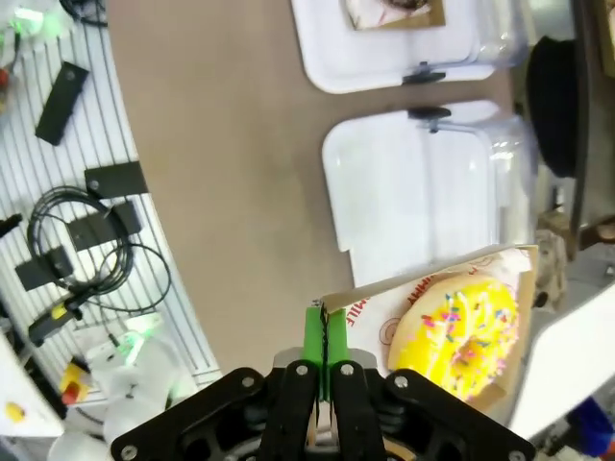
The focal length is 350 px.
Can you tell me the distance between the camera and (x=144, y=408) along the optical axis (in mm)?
515

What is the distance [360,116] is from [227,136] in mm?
184

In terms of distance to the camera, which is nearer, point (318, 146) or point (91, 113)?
point (318, 146)

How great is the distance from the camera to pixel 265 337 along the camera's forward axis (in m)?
0.558

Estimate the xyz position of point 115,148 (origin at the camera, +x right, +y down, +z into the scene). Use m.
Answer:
(-0.342, -0.160, 0.541)

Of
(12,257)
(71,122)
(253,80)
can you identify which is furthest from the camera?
(12,257)

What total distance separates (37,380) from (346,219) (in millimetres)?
886

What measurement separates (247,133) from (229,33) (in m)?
0.139

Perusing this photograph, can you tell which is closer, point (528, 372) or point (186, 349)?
point (186, 349)

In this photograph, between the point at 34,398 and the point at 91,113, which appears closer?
the point at 91,113

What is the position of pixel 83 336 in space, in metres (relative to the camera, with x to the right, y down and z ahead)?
(-0.495, 0.216, 0.633)

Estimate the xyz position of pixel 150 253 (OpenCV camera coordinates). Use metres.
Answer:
(-0.300, 0.028, 0.616)

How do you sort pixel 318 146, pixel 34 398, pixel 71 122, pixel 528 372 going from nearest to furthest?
1. pixel 318 146
2. pixel 71 122
3. pixel 34 398
4. pixel 528 372

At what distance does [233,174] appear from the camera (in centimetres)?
45.8

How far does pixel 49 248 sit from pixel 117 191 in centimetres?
21.0

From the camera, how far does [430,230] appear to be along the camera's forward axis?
534 mm

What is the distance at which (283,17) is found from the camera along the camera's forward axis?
394 mm

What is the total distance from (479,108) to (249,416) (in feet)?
1.741

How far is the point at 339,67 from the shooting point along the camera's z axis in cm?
42.0

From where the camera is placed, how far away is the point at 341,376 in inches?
3.85

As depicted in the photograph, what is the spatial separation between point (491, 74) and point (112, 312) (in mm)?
834

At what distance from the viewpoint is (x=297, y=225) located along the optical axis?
50.0 centimetres

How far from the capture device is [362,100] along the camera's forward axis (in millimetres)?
453
